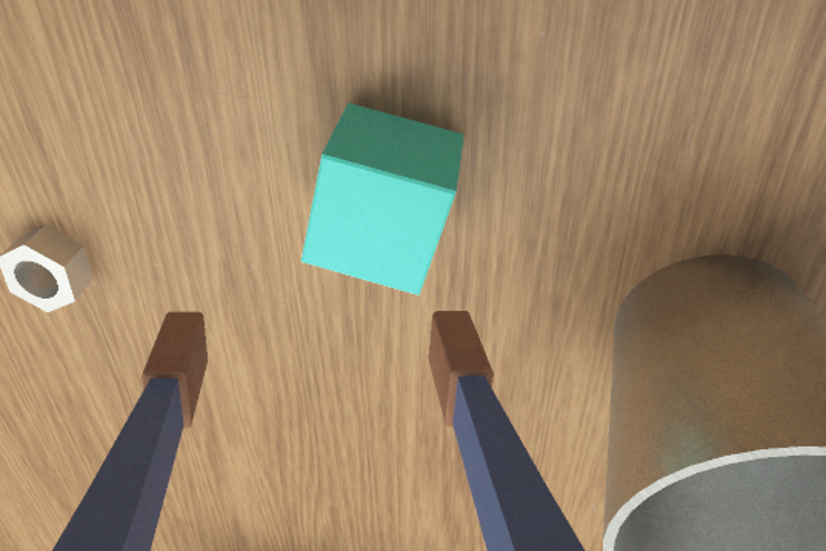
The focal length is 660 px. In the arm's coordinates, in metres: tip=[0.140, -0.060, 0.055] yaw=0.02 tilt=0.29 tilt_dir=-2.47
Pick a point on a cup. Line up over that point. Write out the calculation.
Cup: at (708, 405)
Where the gripper would land: (364, 204)
Offset right in the picture ≈ 0.100 m
Offset up in the picture ≈ -0.025 m
Picture right, in the arm's axes = (cos(yaw), sin(yaw)) = (cos(0.02), sin(0.02)) = (1.000, 0.020)
Picture up, in the arm's axes = (-sin(yaw), cos(yaw)) = (-0.020, 1.000)
Move = offset right * picture right + offset up * picture up = 0.100 * (1.000, 0.020) + (-0.025) * (-0.020, 1.000) = (0.101, -0.023) m
New position = tip + move = (0.140, -0.060) + (0.101, -0.023) = (0.241, -0.083) m
Distance to move = sqrt(0.101^2 + (-0.023)^2) = 0.104 m
Lined up before the move (within 0.02 m)? 0.104 >= 0.02, so no
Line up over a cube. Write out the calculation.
Cube: at (382, 197)
Where the gripper would land: (364, 204)
Offset right in the picture ≈ 0.006 m
Offset up in the picture ≈ 0.003 m
Picture right, in the arm's axes = (cos(yaw), sin(yaw)) = (cos(0.02), sin(0.02)) = (1.000, 0.020)
Picture up, in the arm's axes = (-sin(yaw), cos(yaw)) = (-0.020, 1.000)
Move = offset right * picture right + offset up * picture up = 0.006 * (1.000, 0.020) + 0.003 * (-0.020, 1.000) = (0.006, 0.003) m
New position = tip + move = (0.140, -0.060) + (0.006, 0.003) = (0.146, -0.057) m
Distance to move = sqrt(0.006^2 + 0.003^2) = 0.007 m
Lined up before the move (within 0.02 m)? 0.007 < 0.02, so yes
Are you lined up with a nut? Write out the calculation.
Nut: at (40, 280)
Where the gripper would land: (364, 204)
Offset right in the picture ≈ -0.153 m
Offset up in the picture ≈ -0.081 m
Picture right, in the arm's axes = (cos(yaw), sin(yaw)) = (cos(0.02), sin(0.02)) = (1.000, 0.020)
Picture up, in the arm's axes = (-sin(yaw), cos(yaw)) = (-0.020, 1.000)
Move = offset right * picture right + offset up * picture up = -0.153 * (1.000, 0.020) + (-0.081) * (-0.020, 1.000) = (-0.151, -0.084) m
New position = tip + move = (0.140, -0.060) + (-0.151, -0.084) = (-0.011, -0.144) m
Distance to move = sqrt((-0.151)^2 + (-0.084)^2) = 0.173 m
Lined up (within 0.02 m)? 0.173 >= 0.02, so no
